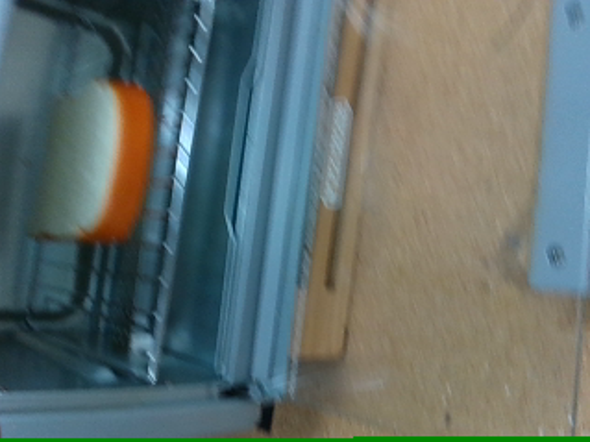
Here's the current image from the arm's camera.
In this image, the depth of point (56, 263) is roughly 48 centimetres.
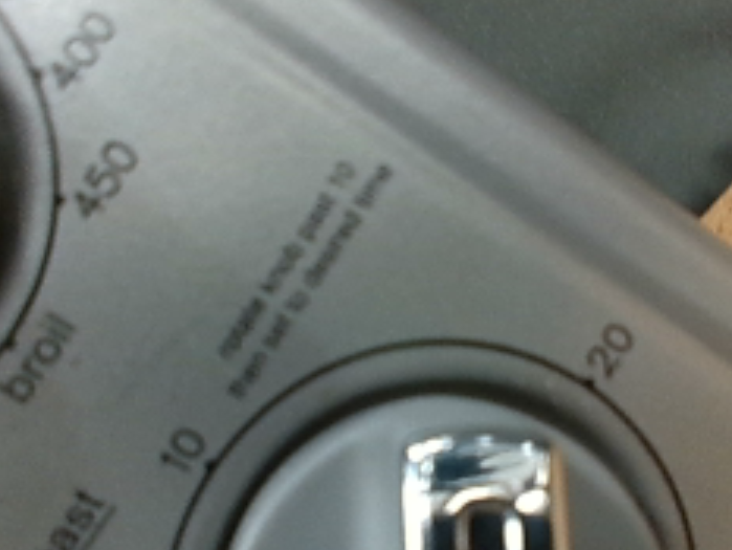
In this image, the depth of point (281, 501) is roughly 7 centimetres.
